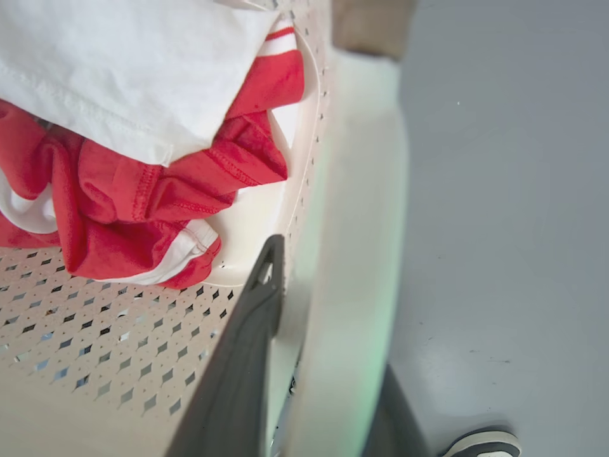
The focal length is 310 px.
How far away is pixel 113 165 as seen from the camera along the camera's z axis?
0.551 feet

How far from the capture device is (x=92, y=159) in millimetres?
166

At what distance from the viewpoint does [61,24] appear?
131 millimetres

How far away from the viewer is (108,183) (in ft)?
0.555

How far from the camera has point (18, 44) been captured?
0.420ft

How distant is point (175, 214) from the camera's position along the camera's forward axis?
0.190 metres
